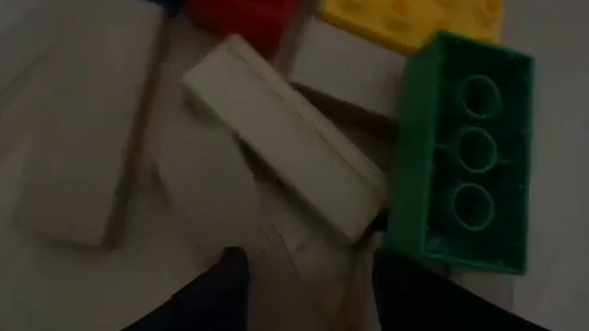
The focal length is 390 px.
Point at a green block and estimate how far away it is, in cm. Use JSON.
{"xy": [457, 224], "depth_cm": 9.7}
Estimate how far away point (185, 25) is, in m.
0.129
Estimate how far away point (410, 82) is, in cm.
11.7
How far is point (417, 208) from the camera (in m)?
0.099
